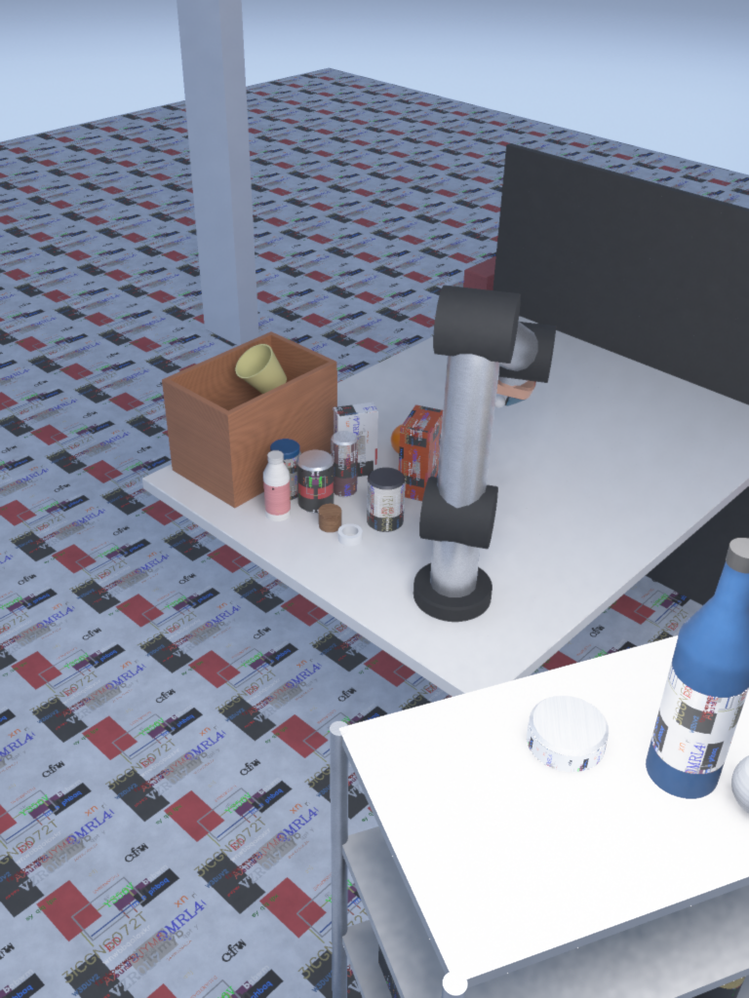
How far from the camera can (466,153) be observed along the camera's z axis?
19.865ft

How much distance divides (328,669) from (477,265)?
153.7 centimetres

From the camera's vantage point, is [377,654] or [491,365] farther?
[377,654]

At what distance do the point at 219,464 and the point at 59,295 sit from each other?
2647 millimetres

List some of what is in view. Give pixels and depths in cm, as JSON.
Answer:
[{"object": "box", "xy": [419, 448], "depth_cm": 203.4}]

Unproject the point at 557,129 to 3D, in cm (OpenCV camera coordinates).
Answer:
(116.2, -235.3, 650.1)

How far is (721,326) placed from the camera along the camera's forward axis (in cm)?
241.5

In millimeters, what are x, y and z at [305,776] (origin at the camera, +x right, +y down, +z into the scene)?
(-155, 626, 2308)

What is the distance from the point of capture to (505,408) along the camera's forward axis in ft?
7.93

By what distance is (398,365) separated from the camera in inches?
101.56

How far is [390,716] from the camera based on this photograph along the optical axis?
1141 millimetres

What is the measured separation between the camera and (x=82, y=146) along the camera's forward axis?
602.4cm

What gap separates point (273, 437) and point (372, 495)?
25.2 cm

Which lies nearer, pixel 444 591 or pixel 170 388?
pixel 444 591

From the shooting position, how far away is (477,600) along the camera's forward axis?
5.921 ft

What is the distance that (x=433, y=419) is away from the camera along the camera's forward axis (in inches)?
80.66

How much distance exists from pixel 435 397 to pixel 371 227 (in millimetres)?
2827

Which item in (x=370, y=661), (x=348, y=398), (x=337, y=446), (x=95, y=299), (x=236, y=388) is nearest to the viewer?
(x=337, y=446)
